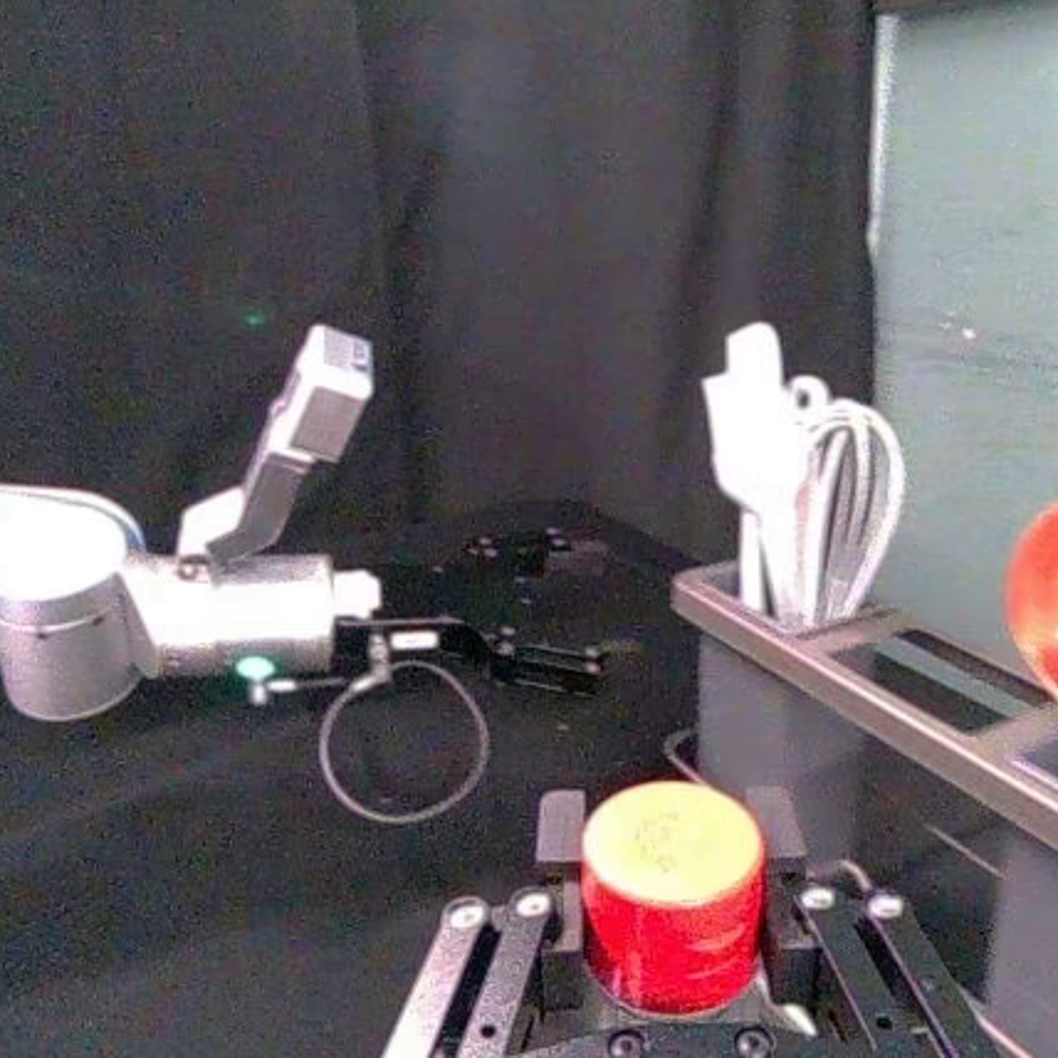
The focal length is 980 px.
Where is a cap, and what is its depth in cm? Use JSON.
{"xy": [673, 896], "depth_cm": 14.1}
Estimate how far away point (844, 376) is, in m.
1.004
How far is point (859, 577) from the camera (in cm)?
36.7
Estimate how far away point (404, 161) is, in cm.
84.9
